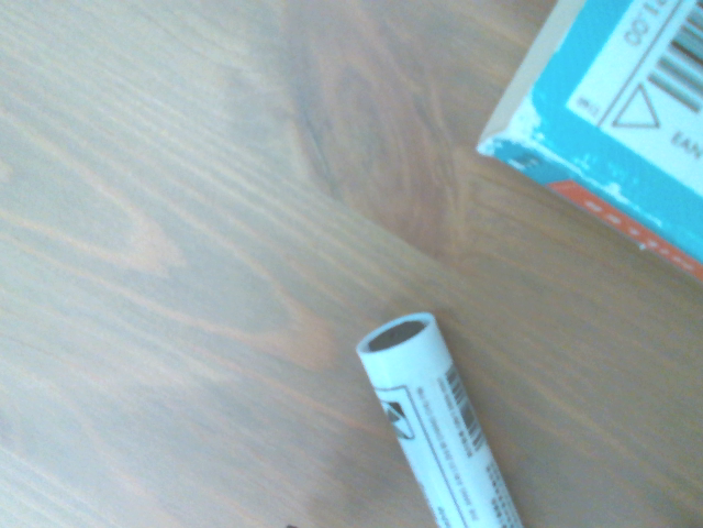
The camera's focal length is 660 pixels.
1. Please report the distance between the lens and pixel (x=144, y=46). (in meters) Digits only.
0.132
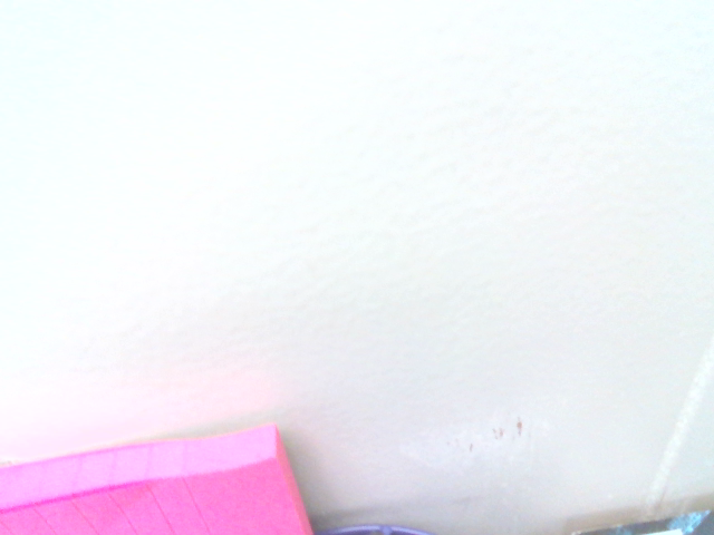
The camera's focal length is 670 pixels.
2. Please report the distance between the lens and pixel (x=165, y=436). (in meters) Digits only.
0.170
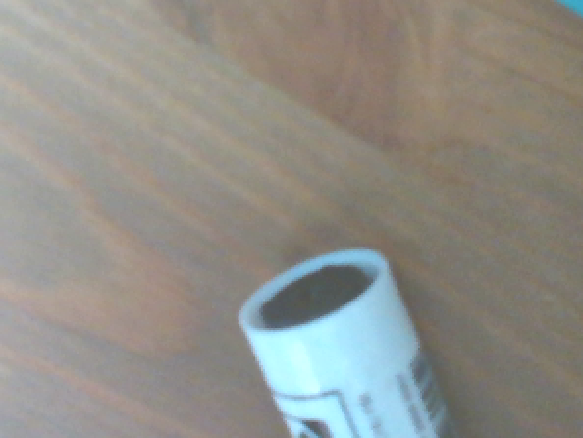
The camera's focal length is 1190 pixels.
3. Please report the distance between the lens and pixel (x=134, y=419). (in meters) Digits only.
0.143
